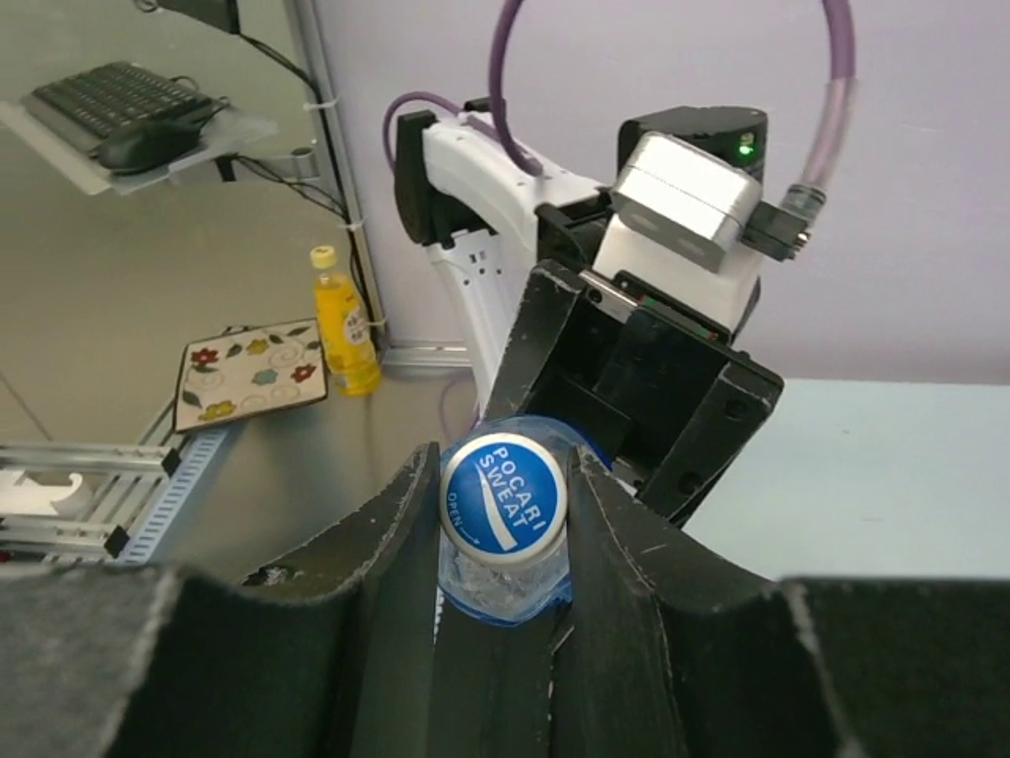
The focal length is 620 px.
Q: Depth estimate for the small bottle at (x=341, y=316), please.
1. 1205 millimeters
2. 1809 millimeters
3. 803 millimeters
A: 3. 803 millimeters
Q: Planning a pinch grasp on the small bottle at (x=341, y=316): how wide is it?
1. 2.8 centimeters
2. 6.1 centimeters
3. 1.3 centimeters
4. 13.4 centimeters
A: 2. 6.1 centimeters
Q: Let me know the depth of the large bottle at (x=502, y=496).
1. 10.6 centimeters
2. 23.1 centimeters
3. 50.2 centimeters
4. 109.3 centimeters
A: 1. 10.6 centimeters
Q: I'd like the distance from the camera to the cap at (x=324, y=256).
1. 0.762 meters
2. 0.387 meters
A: 1. 0.762 meters
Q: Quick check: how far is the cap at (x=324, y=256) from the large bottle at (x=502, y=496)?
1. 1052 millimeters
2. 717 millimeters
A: 2. 717 millimeters
